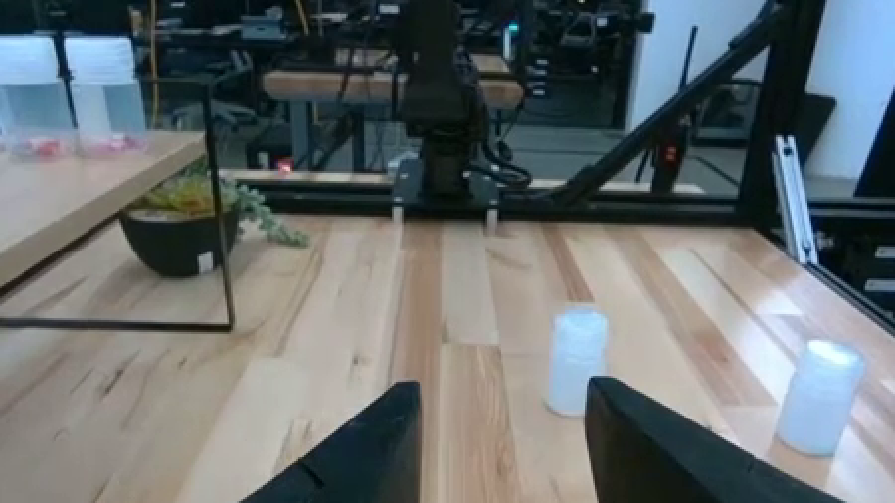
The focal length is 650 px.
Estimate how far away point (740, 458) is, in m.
0.075
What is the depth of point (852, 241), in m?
0.771
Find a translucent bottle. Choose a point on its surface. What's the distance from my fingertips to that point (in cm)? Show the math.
Where the fingertips would meet: pixel (503, 410), depth ≈ 11.0 cm
Translucent bottle: pixel (108, 108), depth ≈ 37.2 cm
Ahead = object depth - fingertip depth = 37.2 - 11.0 = 26.2 cm
Right of the fingertips ≈ -20.5 cm
Down from the fingertips ≈ -12.9 cm
Distance = √(ahead² + right² + down²) = √(26.2² + (-20.5)² + (-12.9)²) = 35.7 cm
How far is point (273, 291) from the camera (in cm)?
55.7
